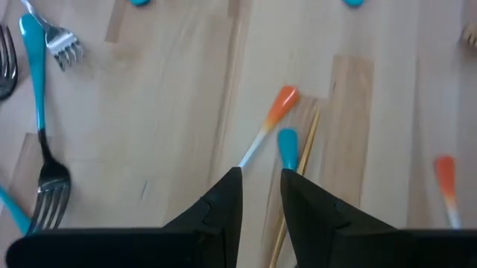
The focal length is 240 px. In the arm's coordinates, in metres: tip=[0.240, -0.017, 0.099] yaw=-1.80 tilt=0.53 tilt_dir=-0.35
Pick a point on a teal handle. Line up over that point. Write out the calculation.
Teal handle: pixel (287, 134)
Going straight down, the gripper lands at: (243, 179)
Error right in the image ≈ 0.040 m
Error up in the image ≈ 0.041 m
Image right, in the arm's axes = (cos(yaw), sin(yaw)) = (cos(-1.80), sin(-1.80)) = (-0.227, -0.974)
Image up, in the arm's axes = (-sin(yaw), cos(yaw)) = (0.974, -0.227)
Move = error right × image right + error up × image up = 0.040 × (-0.227, -0.974) + 0.041 × (0.974, -0.227) = (0.031, -0.048) m
New position = tip + move = (0.240, -0.017) + (0.031, -0.048) = (0.271, -0.065) m
Length of the move = √(0.031² + (-0.048)²) = 0.057 m
Lined up before moving (within 0.02 m)? 0.057 ≥ 0.02, so no
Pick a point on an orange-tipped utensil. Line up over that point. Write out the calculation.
Orange-tipped utensil: pixel (444, 163)
Going straight down, the gripper lands at: (243, 179)
Error right in the image ≈ 0.195 m
Error up in the image ≈ 0.015 m
Image right, in the arm's axes = (cos(yaw), sin(yaw)) = (cos(-1.80), sin(-1.80)) = (-0.227, -0.974)
Image up, in the arm's axes = (-sin(yaw), cos(yaw)) = (0.974, -0.227)
Move = error right × image right + error up × image up = 0.195 × (-0.227, -0.974) + 0.015 × (0.974, -0.227) = (-0.030, -0.193) m
New position = tip + move = (0.240, -0.017) + (-0.030, -0.193) = (0.210, -0.210) m
Length of the move = √((-0.030)² + (-0.193)²) = 0.195 m
Lined up before moving (within 0.02 m)? 0.195 ≥ 0.02, so no
